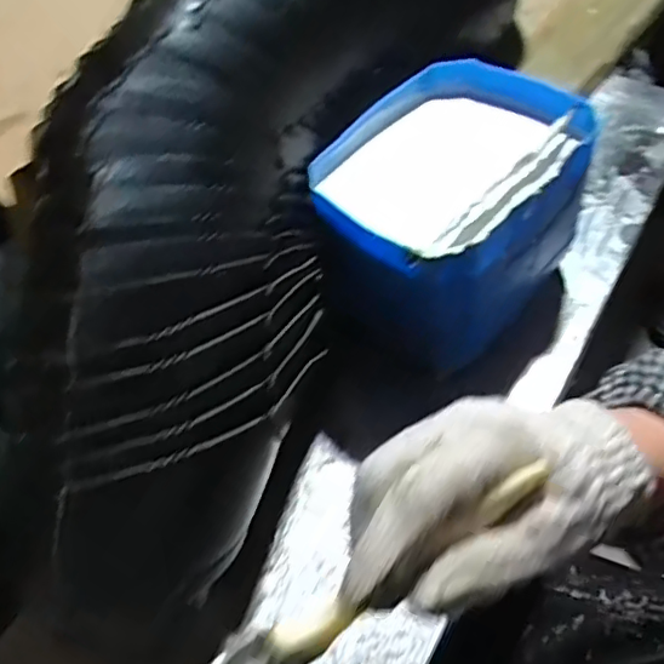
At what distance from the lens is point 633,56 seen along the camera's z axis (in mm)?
754

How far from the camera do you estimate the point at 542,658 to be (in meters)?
0.53

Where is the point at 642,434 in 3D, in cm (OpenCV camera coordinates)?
(13.7, 4.5, 30.1)

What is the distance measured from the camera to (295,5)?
45.5cm

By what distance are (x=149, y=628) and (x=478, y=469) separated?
9.68 inches

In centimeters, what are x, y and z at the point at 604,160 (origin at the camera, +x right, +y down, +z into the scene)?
(25.1, -15.8, 63.1)

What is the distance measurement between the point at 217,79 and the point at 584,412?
28.0 cm

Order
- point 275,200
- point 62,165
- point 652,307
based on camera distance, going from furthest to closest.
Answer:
point 652,307
point 275,200
point 62,165

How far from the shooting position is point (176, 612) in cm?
39.7

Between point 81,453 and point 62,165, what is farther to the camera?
point 62,165

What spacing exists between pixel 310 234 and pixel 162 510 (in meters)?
0.20

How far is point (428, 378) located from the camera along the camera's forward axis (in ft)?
1.59

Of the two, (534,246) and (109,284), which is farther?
(534,246)

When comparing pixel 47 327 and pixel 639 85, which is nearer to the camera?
pixel 47 327

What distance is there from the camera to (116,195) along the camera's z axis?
1.168 ft

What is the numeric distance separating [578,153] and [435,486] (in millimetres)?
291

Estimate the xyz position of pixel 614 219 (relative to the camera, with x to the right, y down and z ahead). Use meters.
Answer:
(0.247, -0.098, 0.596)

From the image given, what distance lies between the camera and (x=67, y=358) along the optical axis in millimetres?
322

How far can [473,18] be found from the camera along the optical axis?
62.4 centimetres

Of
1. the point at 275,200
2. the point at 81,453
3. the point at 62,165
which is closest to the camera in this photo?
the point at 81,453

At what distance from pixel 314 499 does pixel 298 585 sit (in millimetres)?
54

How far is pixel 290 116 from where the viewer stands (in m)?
0.44

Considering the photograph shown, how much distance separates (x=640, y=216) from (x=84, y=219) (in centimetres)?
46.5
